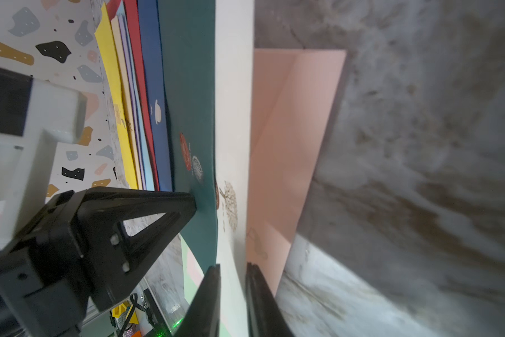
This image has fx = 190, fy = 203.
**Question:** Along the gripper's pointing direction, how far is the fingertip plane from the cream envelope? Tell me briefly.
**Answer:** Roughly 1 inch ahead of the tips.

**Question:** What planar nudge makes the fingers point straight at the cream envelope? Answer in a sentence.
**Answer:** Go 1 inch right and 3 inches up.

